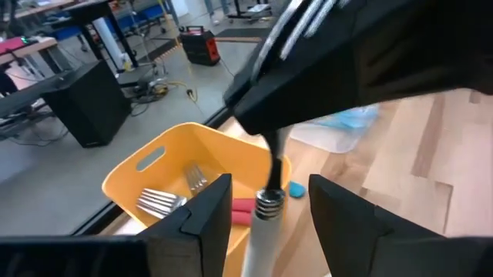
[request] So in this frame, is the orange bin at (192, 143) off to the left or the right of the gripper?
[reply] Left.
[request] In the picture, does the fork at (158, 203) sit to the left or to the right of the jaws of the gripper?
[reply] Left.
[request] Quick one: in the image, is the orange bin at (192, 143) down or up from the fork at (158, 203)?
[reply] Up.
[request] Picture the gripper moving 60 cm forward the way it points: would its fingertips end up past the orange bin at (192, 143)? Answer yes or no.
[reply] Yes.
